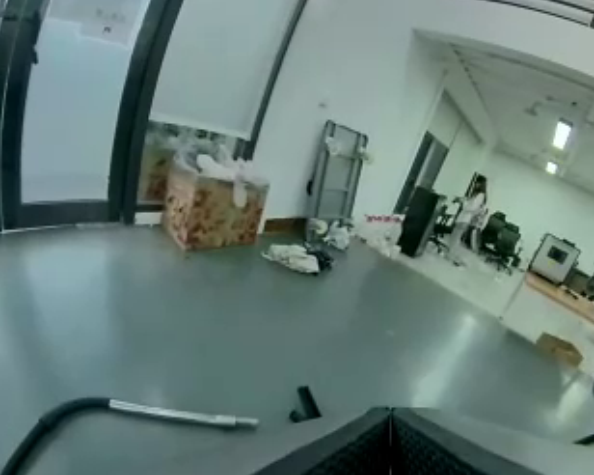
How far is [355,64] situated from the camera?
2.346 metres

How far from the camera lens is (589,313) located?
1596 mm

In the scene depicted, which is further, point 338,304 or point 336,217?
point 336,217

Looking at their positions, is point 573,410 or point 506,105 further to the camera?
point 506,105

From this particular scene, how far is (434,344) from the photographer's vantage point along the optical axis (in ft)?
5.119

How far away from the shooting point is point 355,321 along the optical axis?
5.338ft

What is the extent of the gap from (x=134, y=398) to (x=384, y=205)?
3279 mm

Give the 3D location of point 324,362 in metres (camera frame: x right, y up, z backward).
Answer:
(0.106, -0.560, -1.253)

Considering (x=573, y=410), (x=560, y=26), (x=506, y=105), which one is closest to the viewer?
(x=573, y=410)

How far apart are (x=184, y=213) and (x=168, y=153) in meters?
0.518

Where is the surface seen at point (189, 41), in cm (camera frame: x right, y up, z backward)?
(-73.6, 122.7, -175.5)

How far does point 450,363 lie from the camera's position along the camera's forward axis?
54.88 inches

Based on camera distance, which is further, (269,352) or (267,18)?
(267,18)

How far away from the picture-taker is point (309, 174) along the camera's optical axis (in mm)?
2607

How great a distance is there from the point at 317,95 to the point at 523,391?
2.600 m

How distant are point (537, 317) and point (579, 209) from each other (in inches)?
131.04

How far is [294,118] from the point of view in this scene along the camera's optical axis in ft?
7.582

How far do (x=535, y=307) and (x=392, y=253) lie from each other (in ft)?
6.277

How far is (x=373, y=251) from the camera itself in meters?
2.910

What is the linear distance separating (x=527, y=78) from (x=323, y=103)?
2.383 meters

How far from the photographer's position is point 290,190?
258.1 cm

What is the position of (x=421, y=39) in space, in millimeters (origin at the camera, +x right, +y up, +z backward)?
(1175, 2163, -2642)

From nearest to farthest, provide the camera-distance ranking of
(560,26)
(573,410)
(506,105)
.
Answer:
1. (573,410)
2. (560,26)
3. (506,105)
